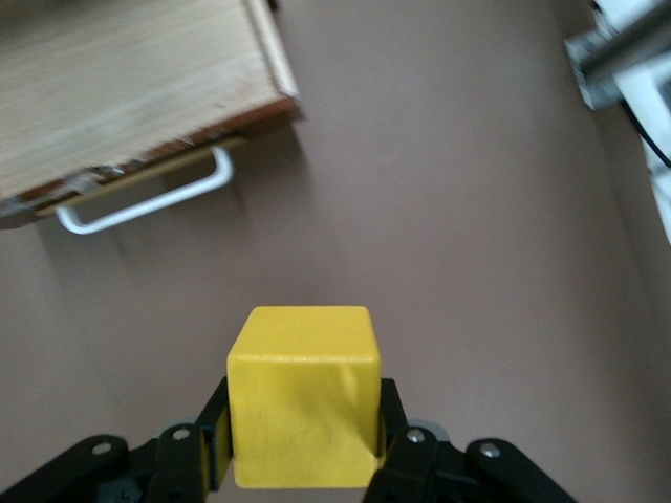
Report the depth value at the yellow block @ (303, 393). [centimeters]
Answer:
Its depth is about 13.1 centimetres.
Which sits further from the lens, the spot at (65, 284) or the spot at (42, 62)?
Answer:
the spot at (65, 284)
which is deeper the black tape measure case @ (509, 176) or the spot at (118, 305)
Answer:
This photo doesn't show any black tape measure case.
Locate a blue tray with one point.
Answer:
I can't tell, because I don't see any blue tray.
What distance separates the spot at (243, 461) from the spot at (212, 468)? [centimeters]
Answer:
1.1 centimetres or so.
